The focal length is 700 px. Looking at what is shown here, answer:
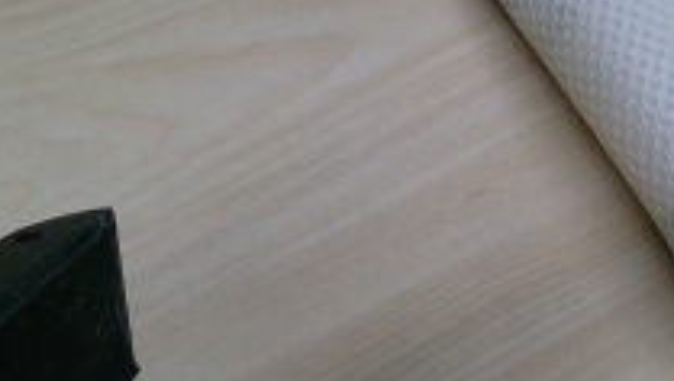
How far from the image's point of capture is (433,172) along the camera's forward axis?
0.631 feet

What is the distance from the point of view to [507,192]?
7.51 inches

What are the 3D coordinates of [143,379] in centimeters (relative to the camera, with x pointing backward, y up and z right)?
(-17.0, -4.5, -4.5)

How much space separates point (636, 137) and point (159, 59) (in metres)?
0.13

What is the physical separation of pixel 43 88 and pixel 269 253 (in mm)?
76

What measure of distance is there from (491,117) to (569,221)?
0.122 ft

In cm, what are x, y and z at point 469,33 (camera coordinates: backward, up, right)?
(-21.0, 4.7, 4.0)

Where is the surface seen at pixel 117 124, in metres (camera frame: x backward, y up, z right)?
(-0.195, 0.017, -0.057)

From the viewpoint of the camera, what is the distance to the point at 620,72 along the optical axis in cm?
18.4

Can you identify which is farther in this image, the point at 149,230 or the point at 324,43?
the point at 324,43

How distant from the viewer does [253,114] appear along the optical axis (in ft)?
0.65

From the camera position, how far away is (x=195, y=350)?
172 millimetres

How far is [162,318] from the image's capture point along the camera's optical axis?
0.576 feet

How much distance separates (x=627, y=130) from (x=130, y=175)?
13.2 centimetres

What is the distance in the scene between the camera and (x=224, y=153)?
7.58 inches

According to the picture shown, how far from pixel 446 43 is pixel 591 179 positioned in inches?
2.30

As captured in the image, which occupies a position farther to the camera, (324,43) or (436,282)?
(324,43)

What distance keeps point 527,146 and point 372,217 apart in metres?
0.05

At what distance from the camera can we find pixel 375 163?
193 mm

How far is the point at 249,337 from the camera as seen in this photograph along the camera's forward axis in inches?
6.84

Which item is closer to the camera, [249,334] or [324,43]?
[249,334]
